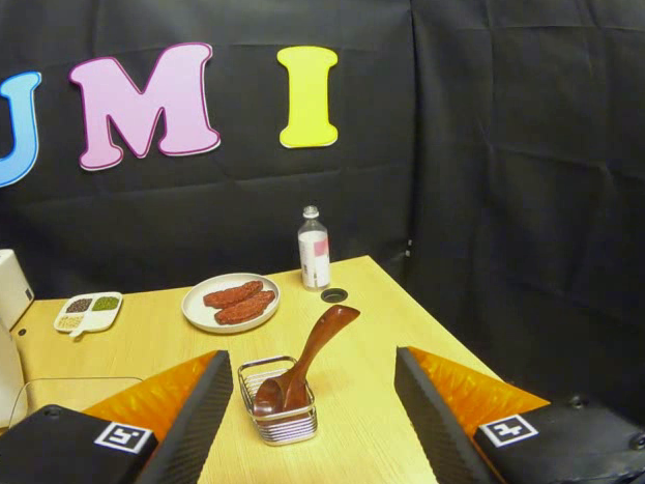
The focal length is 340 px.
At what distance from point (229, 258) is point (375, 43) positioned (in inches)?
32.14

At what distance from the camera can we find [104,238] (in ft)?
2.293

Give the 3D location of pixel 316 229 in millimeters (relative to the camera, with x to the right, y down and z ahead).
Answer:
(-12, -27, 638)

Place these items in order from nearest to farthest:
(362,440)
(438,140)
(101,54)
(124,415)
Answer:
(124,415), (362,440), (101,54), (438,140)

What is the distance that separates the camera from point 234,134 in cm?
73.9

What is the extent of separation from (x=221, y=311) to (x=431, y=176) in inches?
28.46

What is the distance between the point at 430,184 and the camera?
94.8 cm

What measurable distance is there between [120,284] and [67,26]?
783mm

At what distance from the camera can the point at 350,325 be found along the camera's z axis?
0.557 metres

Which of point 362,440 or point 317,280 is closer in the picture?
point 362,440

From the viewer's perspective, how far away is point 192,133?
2.288 feet

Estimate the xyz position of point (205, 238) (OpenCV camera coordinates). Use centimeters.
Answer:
(-29.5, -0.5, 80.2)

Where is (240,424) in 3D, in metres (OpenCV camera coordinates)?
(-0.101, 0.272, 0.360)

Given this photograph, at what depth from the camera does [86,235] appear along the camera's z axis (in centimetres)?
67.6

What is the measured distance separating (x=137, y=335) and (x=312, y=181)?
0.599m

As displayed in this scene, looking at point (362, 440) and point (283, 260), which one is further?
point (283, 260)

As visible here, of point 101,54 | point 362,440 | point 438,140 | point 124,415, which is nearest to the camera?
point 124,415

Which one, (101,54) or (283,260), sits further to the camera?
(283,260)

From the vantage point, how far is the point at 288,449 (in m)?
0.322

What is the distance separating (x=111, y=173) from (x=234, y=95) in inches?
14.52

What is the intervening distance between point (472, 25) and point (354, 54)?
37.5 cm

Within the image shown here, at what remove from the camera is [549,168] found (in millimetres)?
649

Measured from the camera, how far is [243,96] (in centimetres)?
71.4
